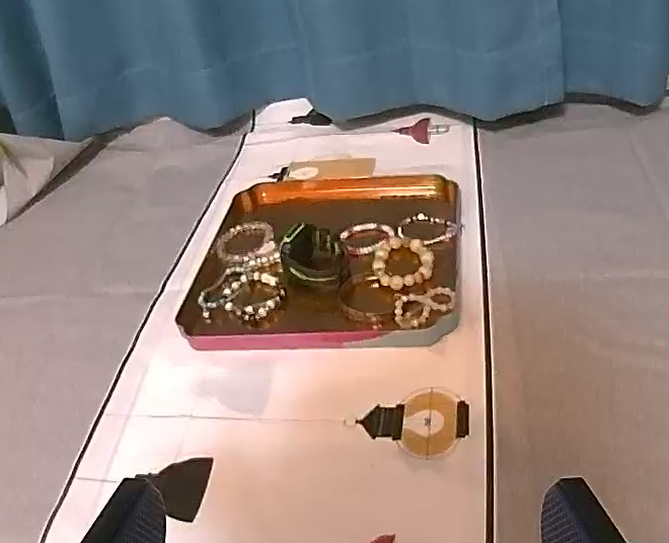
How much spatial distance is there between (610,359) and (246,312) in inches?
12.45

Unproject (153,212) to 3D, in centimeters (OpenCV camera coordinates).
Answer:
(-22.7, -7.6, 76.1)

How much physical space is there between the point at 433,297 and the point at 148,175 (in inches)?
19.51

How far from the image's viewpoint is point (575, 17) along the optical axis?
0.695m

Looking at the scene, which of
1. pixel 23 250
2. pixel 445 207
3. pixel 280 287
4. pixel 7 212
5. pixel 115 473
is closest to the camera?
pixel 115 473

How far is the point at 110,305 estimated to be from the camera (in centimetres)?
62.1

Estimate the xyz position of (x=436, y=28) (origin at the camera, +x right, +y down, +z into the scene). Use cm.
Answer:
(12.3, -30.0, 72.4)

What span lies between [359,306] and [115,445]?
0.237 m

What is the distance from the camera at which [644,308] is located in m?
0.483

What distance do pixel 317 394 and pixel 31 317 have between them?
36.0 centimetres

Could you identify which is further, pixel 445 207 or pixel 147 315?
pixel 445 207

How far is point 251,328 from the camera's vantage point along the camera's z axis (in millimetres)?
546

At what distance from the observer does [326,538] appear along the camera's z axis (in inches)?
14.80

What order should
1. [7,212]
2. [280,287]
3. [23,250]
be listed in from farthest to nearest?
[7,212], [23,250], [280,287]

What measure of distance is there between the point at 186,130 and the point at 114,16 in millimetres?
213

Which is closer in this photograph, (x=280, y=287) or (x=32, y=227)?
(x=280, y=287)

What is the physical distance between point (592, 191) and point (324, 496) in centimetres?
43.7

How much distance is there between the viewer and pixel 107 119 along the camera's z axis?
0.920 m

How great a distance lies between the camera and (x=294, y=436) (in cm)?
44.7

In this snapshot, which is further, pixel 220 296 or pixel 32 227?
pixel 32 227

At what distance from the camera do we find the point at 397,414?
446mm

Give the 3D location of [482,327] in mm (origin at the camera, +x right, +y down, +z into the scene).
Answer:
(121, 45, 501)

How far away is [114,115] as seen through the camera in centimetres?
92.4
